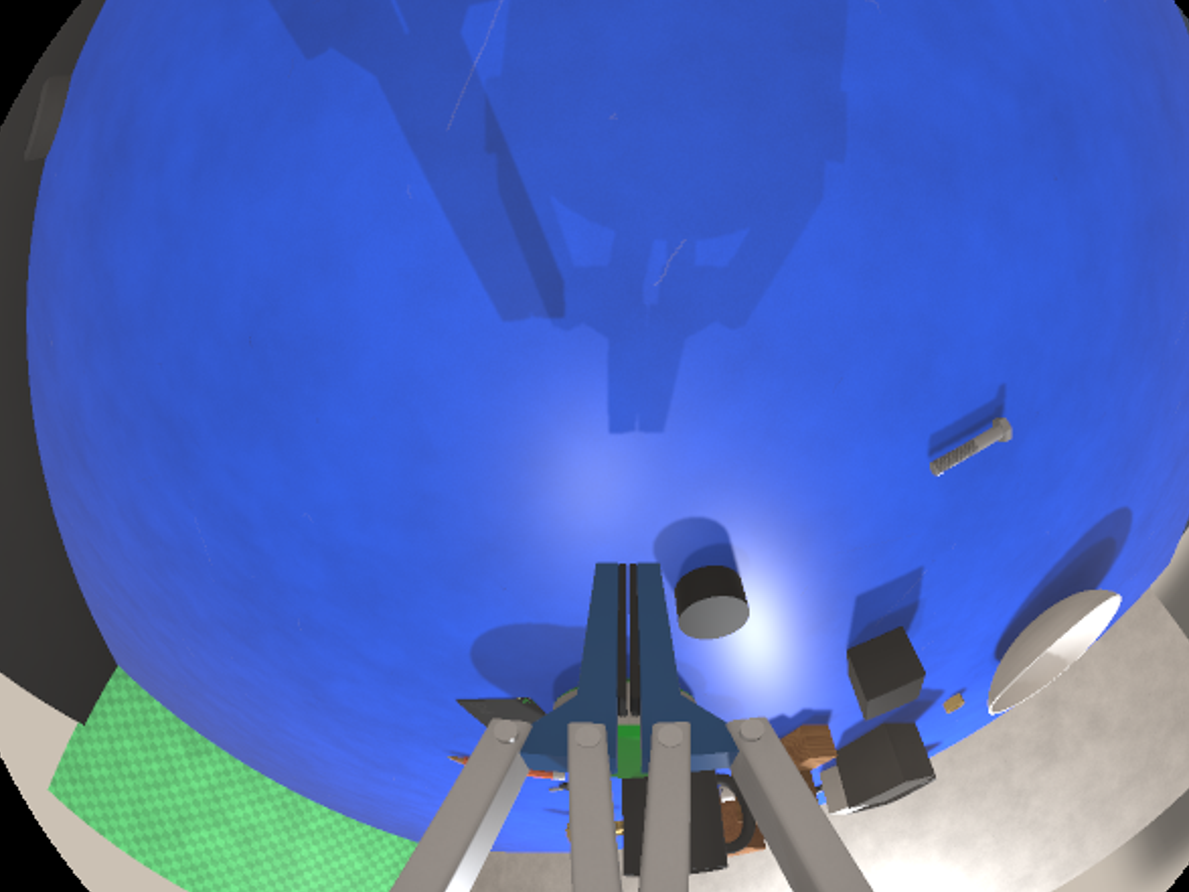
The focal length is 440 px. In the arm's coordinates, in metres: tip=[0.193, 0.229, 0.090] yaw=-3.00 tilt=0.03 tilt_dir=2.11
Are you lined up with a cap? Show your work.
Cap: at (711, 603)
Where the gripper would land: (626, 491)
Error right in the picture ≈ 0.032 m
Error up in the picture ≈ -0.040 m
Picture right, in the arm's axes = (cos(yaw), sin(yaw)) = (cos(-3.00), sin(-3.00)) = (-0.990, -0.141)
Picture up, in the arm's axes = (-sin(yaw), cos(yaw)) = (0.141, -0.990)
Move = error right × picture right + error up × picture up = 0.032 × (-0.990, -0.141) + (-0.040) × (0.141, -0.990) = (-0.037, 0.035) m
Goal = tip + move = (0.193, 0.229) + (-0.037, 0.035) = (0.156, 0.264) m
Distance to move = √((-0.037)² + 0.035²) = 0.051 m
Lined up (within 0.02 m)? 0.051 ≥ 0.02, so no
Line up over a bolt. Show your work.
Bolt: at (973, 444)
Where the gripper would land: (626, 491)
Error right in the picture ≈ 0.135 m
Error up in the picture ≈ 0.020 m
Picture right, in the arm's axes = (cos(yaw), sin(yaw)) = (cos(-3.00), sin(-3.00)) = (-0.990, -0.141)
Picture up, in the arm's axes = (-sin(yaw), cos(yaw)) = (0.141, -0.990)
Move = error right × picture right + error up × picture up = 0.135 × (-0.990, -0.141) + 0.020 × (0.141, -0.990) = (-0.131, -0.039) m
Goal = tip + move = (0.193, 0.229) + (-0.131, -0.039) = (0.062, 0.190) m
Distance to move = √((-0.131)² + (-0.039)²) = 0.137 m
Lined up already (within 0.02 m)? 0.137 ≥ 0.02, so no
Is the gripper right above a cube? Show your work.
Cube: at (884, 674)
Where the gripper would land: (626, 491)
Error right in the picture ≈ 0.136 m
Error up in the picture ≈ -0.110 m
Picture right, in the arm's axes = (cos(yaw), sin(yaw)) = (cos(-3.00), sin(-3.00)) = (-0.990, -0.141)
Picture up, in the arm's axes = (-sin(yaw), cos(yaw)) = (0.141, -0.990)
Move = error right × picture right + error up × picture up = 0.136 × (-0.990, -0.141) + (-0.110) × (0.141, -0.990) = (-0.150, 0.090) m
Goal = tip + move = (0.193, 0.229) + (-0.150, 0.090) = (0.043, 0.319) m
Distance to move = √((-0.150)² + 0.090²) = 0.175 m
Lined up (within 0.02 m)? 0.175 ≥ 0.02, so no
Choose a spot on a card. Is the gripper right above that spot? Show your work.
Card: at (503, 710)
Where the gripper would land: (626, 491)
Error right in the picture ≈ -0.077 m
Error up in the picture ≈ -0.173 m
Picture right, in the arm's axes = (cos(yaw), sin(yaw)) = (cos(-3.00), sin(-3.00)) = (-0.990, -0.141)
Picture up, in the arm's axes = (-sin(yaw), cos(yaw)) = (0.141, -0.990)
Move = error right × picture right + error up × picture up = -0.077 × (-0.990, -0.141) + (-0.173) × (0.141, -0.990) = (0.052, 0.182) m
Goal = tip + move = (0.193, 0.229) + (0.052, 0.182) = (0.245, 0.411) m
Distance to move = √(0.052² + 0.182²) = 0.189 m
Lined up (within 0.02 m)? 0.189 ≥ 0.02, so no
